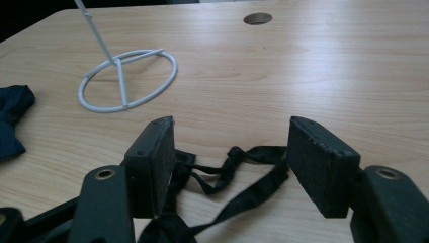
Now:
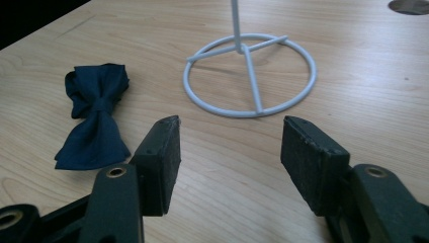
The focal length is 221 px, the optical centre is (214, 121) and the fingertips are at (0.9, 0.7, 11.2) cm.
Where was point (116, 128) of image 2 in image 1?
[12, 132]
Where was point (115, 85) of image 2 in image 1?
[16, 101]
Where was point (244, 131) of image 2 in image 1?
[114, 120]
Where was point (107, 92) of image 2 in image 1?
[7, 107]
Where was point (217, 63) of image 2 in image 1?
[108, 75]
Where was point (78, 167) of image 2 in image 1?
out of view
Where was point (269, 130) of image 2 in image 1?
[132, 117]
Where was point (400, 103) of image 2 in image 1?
[223, 86]
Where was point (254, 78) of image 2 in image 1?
[122, 82]
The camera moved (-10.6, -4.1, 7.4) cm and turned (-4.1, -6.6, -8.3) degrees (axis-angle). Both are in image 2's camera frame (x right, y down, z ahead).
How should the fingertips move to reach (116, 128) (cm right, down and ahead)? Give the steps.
Same point in image 1: (12, 132)
Lens distortion: small
Without the rotation = (12, 132) rotated by (4.1, 6.6, 8.3) degrees = (55, 91)
Disparity in x = 55 - 116 = -61 px
Pixels from centre = 55 - 214 = -159 px
Depth = (focal length · move right - pixels from centre · move ahead) / disparity = (221 · (-10.6) - (-159) · 7.4) / (-61) = (-2342.6 - (-1176.6)) / (-61) = -1166 / (-61) = 19.1 cm
Right of the camera = (x - centre x) · depth / focal length = (116 - 214) · 19.1 / 221 = -8.5 cm
Down from the camera = (y - centre y) · depth / focal length = (128 - 121) · 19.1 / 221 = 0.6 cm
Offset = (right, down, depth) - fingertips = (-8.5, 0.6, 19.1) - (0.9, 0.7, 11.2) = (-9.4, -0.1, 7.9) cm
If I closed now, would that point be between the fingertips? no
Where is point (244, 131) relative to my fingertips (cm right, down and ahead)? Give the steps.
Same point in image 1: (114, 120)
Lens distortion: small
Without the rotation = (114, 120) rotated by (4.1, 6.6, 8.3) degrees = (145, 92)
Disparity in x = 145 - 244 = -99 px
Pixels from centre = 145 - 214 = -69 px
Depth = (focal length · move right - pixels from centre · move ahead) / disparity = (221 · (-10.6) - (-69) · 7.4) / (-99) = (-2342.6 - (-510.6)) / (-99) = -1832 / (-99) = 18.5 cm
Right of the camera = (x - centre x) · depth / focal length = (244 - 214) · 18.5 / 221 = 2.5 cm
Down from the camera = (y - centre y) · depth / focal length = (131 - 121) · 18.5 / 221 = 0.8 cm
Offset = (right, down, depth) - fingertips = (2.5, 0.8, 18.5) - (0.9, 0.7, 11.2) = (1.6, 0.1, 7.3) cm
If I closed now, would that point be between the fingertips? no
